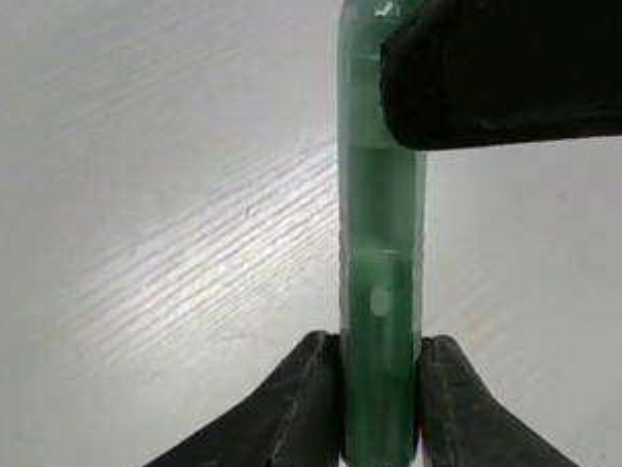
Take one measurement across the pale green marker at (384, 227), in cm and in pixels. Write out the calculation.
Physical span ≈ 1.2 cm
Opposite edges: (342, 228), (422, 227)
Span in the image = √((422 - 342)² + (228 - 227)²) = 80 px
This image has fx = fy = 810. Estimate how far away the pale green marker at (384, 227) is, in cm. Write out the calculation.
Depth = focal length · physical span / span in the image = 810 · 1.2 / 80 = 12.2 cm
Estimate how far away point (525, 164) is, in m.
0.389
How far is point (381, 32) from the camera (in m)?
0.111
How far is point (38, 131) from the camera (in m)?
0.340
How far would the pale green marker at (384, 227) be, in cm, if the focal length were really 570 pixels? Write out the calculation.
Depth = focal length · physical span / span in the image = 570 · 1.2 / 80 = 8.6 cm
